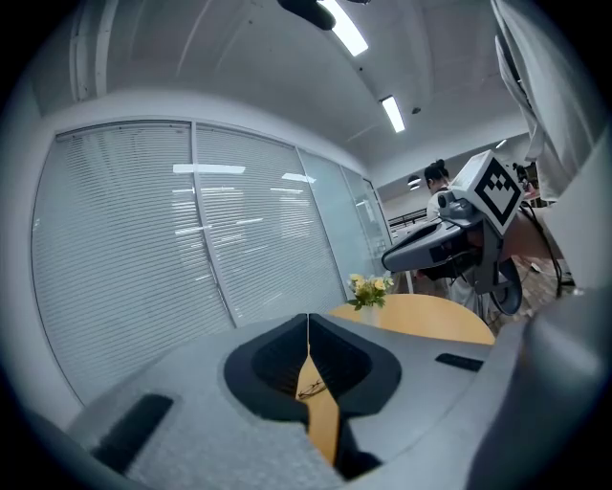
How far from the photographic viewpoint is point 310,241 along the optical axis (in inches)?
51.25

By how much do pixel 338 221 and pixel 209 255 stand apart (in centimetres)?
143.1

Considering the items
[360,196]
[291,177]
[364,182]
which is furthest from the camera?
[364,182]

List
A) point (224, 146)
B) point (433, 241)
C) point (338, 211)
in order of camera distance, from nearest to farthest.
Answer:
point (433, 241) → point (224, 146) → point (338, 211)

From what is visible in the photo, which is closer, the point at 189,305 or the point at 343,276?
the point at 189,305

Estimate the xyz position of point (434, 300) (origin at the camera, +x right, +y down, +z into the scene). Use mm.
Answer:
(681, 300, 588)

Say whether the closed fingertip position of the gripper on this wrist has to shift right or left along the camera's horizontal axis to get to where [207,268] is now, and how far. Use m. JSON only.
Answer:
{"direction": "left", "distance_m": 0.539}

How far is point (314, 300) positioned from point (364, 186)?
2862 mm

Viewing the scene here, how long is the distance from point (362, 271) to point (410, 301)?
1250 mm

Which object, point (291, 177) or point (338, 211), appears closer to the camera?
point (291, 177)

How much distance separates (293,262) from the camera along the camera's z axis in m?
1.111

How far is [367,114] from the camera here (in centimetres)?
216.6

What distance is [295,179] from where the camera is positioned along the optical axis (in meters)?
1.361

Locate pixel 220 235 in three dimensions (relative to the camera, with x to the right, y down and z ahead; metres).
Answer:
(-0.502, -0.046, 0.769)

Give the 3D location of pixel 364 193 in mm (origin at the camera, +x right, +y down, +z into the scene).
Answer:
(1240, -1061, 2848)

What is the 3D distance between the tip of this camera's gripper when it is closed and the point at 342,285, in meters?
1.508

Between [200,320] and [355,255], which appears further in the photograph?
[355,255]

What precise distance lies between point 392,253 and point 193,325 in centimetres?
87.5

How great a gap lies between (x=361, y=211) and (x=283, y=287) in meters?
2.026

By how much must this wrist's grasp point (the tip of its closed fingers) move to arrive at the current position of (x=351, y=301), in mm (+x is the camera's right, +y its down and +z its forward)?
(171, 179, 428)

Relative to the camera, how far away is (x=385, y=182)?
3.444 metres

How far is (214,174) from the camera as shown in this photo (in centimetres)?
80.1

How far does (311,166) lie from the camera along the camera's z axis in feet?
5.276

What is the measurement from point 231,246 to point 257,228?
0.741 ft

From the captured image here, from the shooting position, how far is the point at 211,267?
0.700 m

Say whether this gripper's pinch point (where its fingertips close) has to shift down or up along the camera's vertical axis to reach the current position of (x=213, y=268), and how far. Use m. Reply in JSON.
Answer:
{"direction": "down", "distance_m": 0.081}

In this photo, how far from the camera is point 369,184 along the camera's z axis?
3381 millimetres
